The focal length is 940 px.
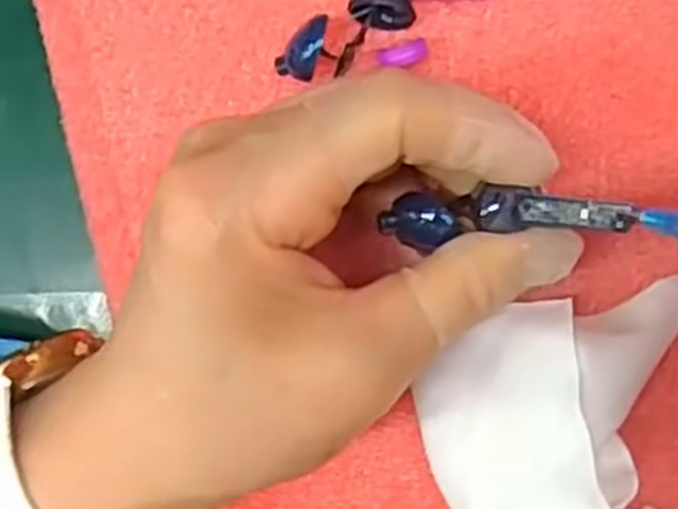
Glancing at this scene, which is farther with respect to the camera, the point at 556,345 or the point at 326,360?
the point at 556,345

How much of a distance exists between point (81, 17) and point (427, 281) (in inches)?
4.88

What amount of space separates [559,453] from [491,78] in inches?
3.62

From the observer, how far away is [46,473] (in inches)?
8.33

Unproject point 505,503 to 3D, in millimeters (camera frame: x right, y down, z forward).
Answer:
(39, 58, 217)

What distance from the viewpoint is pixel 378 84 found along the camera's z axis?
17.7 centimetres

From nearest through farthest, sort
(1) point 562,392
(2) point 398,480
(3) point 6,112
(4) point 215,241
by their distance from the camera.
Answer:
(4) point 215,241
(1) point 562,392
(2) point 398,480
(3) point 6,112

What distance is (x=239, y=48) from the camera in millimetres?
244

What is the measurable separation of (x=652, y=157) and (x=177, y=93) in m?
0.12

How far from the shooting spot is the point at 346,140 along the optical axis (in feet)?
0.58

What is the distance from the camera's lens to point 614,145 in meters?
0.22

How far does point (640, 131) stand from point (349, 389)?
9.6 centimetres

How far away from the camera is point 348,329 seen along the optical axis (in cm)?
18.7

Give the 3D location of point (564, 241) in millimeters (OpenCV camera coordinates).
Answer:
(49, -3, 199)

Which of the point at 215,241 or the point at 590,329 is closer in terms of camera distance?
the point at 215,241

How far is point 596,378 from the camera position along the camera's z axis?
20.6 cm

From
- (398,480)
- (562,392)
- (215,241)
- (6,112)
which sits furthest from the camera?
(6,112)

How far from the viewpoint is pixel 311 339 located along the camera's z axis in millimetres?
186

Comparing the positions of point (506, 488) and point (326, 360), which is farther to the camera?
point (506, 488)

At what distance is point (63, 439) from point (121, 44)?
102 millimetres

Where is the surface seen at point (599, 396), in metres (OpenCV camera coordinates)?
(0.059, 0.032, 0.205)

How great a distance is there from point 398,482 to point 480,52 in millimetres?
111

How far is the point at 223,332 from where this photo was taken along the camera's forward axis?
182 mm
